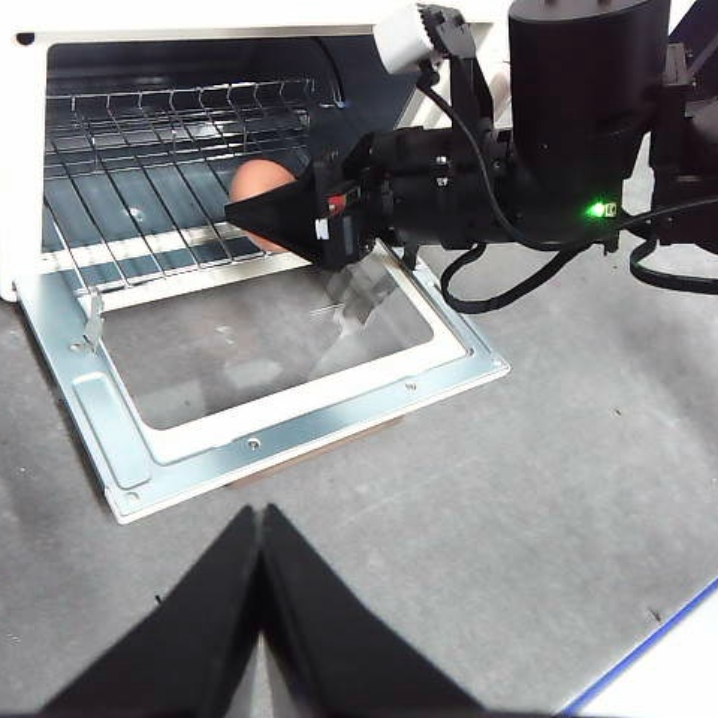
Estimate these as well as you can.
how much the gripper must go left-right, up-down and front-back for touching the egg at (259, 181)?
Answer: 0.2 cm left, 2.5 cm up, 35.4 cm forward
